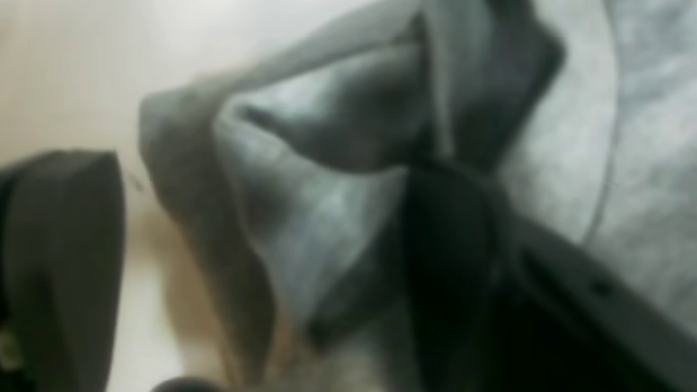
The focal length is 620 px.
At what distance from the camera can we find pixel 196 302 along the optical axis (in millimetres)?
175

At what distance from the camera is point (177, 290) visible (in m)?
0.18

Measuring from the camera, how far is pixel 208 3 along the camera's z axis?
0.627ft

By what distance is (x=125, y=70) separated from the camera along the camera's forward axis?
0.19m

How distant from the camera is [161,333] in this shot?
17.6 cm

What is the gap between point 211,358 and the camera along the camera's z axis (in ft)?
0.57
